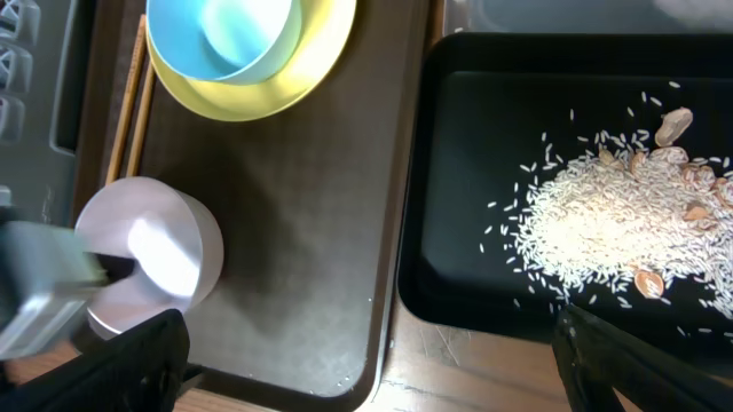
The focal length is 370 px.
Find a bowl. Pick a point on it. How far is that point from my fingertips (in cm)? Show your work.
Where the fingertips would meet: at (362, 340), depth ≈ 9.5 cm
Bowl: at (225, 40), depth ≈ 31.1 cm
Forward = object depth - fingertip depth = 31.1 - 9.5 = 21.6 cm
Right of the fingertips ≈ -11.6 cm
Down from the fingertips ≈ -17.3 cm
Total distance = √(forward² + right² + down²) = √(21.6² + (-11.6)² + (-17.3)²) = 30.0 cm
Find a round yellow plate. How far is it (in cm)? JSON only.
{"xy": [225, 102], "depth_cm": 30.9}
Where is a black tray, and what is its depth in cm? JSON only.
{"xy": [505, 85], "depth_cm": 26.6}
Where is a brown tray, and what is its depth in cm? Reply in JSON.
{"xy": [293, 175], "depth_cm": 30.0}
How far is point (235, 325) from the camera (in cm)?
30.9
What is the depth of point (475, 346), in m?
0.267
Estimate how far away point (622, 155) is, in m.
0.246
